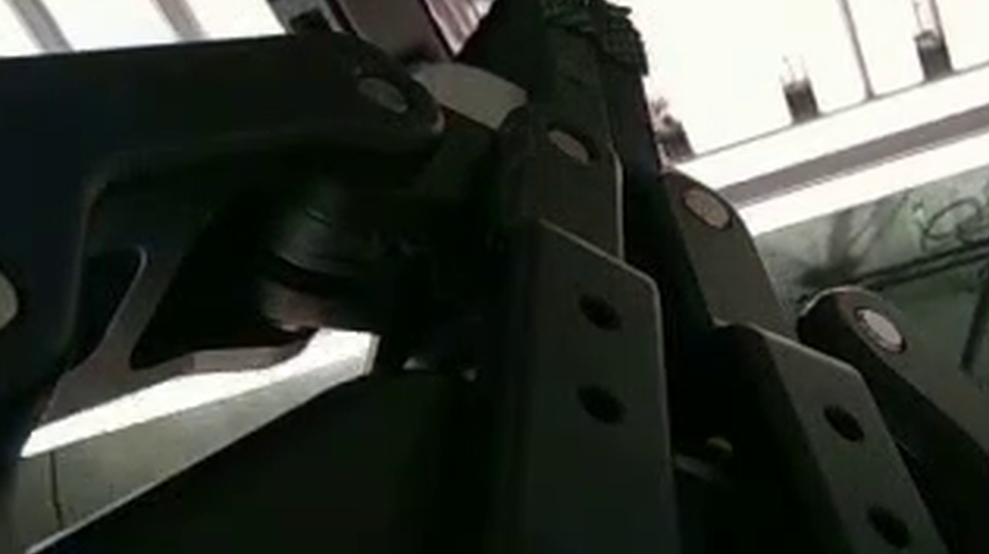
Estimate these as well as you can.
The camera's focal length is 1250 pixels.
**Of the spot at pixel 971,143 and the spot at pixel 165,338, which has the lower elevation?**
The spot at pixel 971,143.

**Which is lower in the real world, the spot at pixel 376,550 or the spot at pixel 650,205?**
The spot at pixel 650,205.

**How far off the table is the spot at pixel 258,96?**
235 millimetres.

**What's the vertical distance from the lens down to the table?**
322 millimetres.

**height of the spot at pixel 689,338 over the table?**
239 millimetres.

